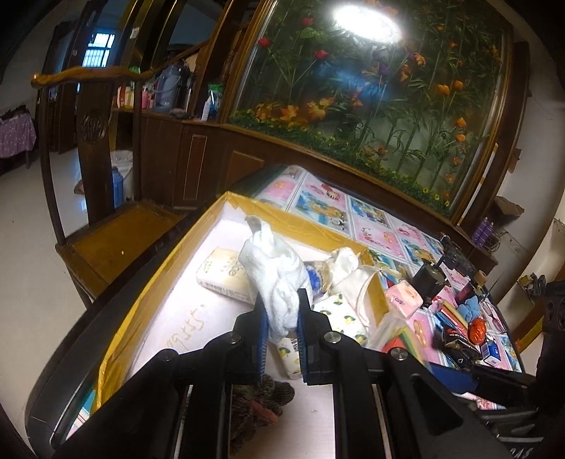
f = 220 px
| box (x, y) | 226,203 |
